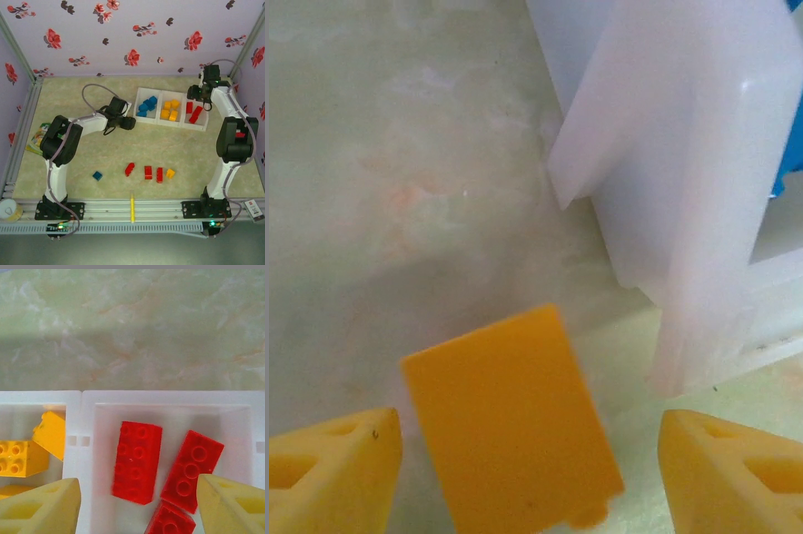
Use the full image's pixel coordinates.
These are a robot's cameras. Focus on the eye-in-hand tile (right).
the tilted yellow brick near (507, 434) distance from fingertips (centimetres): 1.5
